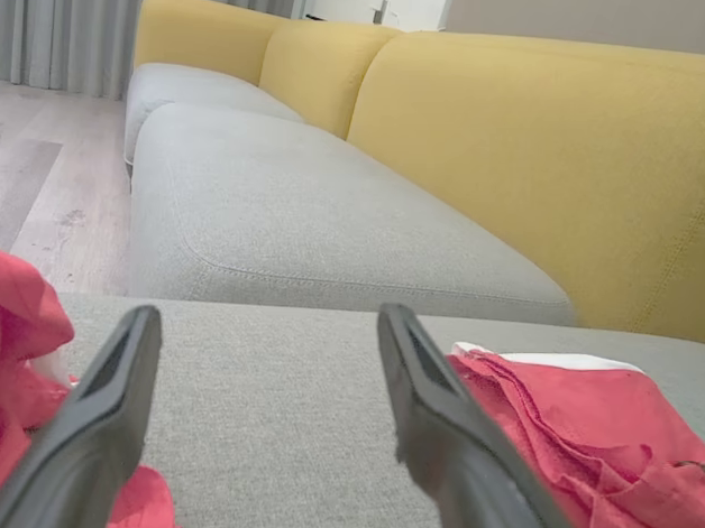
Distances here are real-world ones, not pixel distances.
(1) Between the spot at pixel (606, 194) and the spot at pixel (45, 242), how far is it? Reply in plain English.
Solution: Just about 45.3 in.
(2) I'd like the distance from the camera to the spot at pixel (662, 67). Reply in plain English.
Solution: The spot at pixel (662, 67) sits about 32.9 in away.
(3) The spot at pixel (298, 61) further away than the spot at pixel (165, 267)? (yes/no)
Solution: Yes
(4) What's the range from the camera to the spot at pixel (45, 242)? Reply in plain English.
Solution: 48.0 in from the camera.
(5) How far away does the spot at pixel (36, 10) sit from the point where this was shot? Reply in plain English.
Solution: Estimated at 113.0 in.
